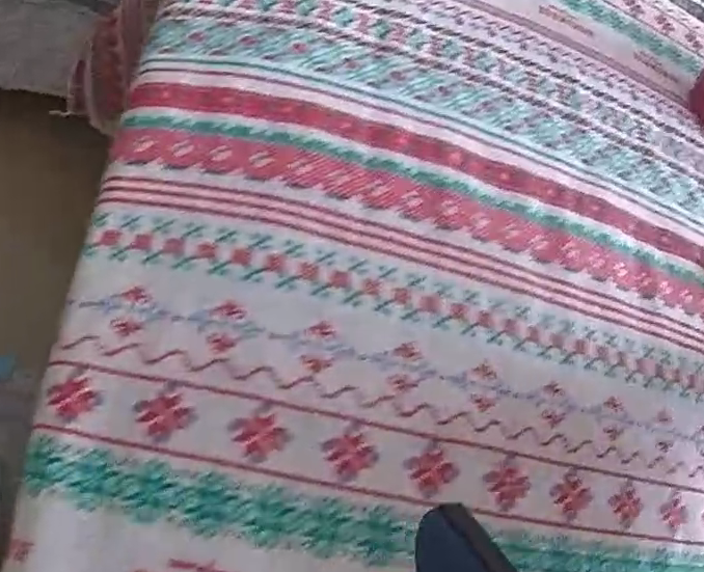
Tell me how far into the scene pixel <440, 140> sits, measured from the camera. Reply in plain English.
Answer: Pixel <440, 140> has a depth from the camera of 25.7cm.
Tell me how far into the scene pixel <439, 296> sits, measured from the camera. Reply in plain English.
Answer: Pixel <439, 296> has a depth from the camera of 22.3cm.
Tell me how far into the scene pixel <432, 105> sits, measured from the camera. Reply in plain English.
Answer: Pixel <432, 105> has a depth from the camera of 26.5cm.
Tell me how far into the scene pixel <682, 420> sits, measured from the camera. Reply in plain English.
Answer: Pixel <682, 420> has a depth from the camera of 23.9cm.
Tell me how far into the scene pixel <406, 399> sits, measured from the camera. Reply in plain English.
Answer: Pixel <406, 399> has a depth from the camera of 20.1cm.
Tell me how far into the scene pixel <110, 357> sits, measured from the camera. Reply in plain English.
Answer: Pixel <110, 357> has a depth from the camera of 18.0cm.
